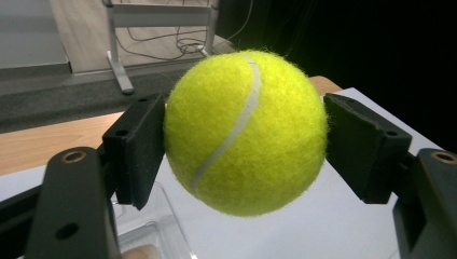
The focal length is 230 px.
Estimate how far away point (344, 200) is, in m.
0.352
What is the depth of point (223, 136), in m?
0.070
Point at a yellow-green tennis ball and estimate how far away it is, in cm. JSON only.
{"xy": [245, 124], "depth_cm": 6.9}
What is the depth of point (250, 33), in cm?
188.1
